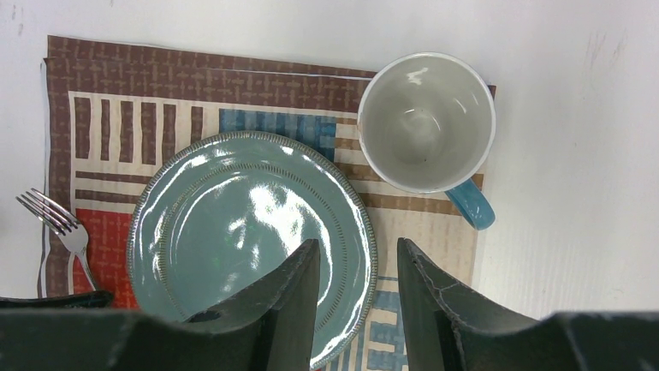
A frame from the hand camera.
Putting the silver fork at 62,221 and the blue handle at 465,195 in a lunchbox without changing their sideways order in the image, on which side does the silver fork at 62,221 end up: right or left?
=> left
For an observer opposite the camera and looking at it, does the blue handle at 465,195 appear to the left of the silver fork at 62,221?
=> yes
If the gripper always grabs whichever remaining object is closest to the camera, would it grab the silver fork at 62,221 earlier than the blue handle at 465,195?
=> no
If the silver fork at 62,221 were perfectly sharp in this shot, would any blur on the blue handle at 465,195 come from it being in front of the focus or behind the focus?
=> in front of the focus
